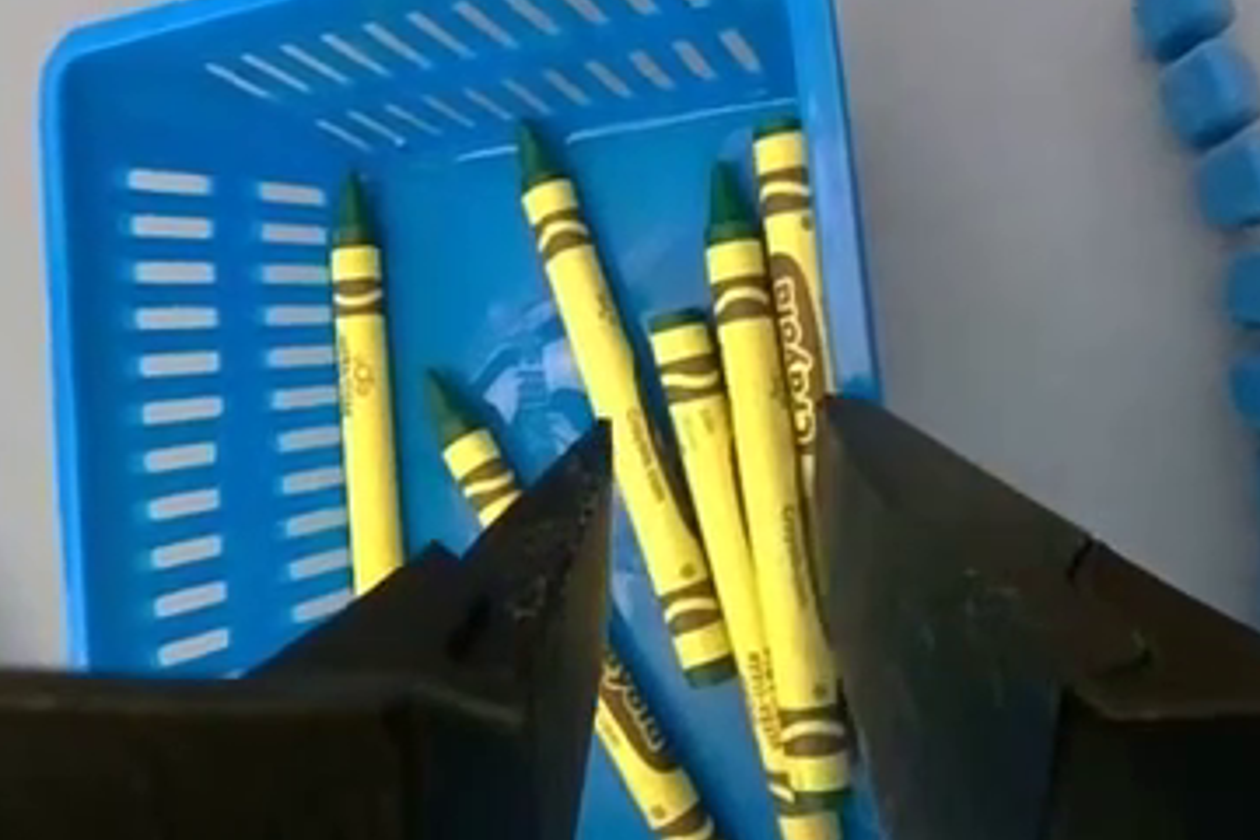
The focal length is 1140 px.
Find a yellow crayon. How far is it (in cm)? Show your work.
Location: (551, 197)
Edges: (525, 126), (715, 679)
Size in pixels = √((715 − 525)² + (679 − 126)²) = 585 px
Actual size ≈ 9.1 cm
Distance from the camera = focal length × actual size ÷ size in pixels = 1140 × 9.1 ÷ 585 = 17.7 cm
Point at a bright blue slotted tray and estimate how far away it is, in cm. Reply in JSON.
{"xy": [607, 12], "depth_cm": 15.1}
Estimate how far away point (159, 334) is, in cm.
17.1
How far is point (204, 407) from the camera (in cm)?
17.7
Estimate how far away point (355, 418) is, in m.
0.194
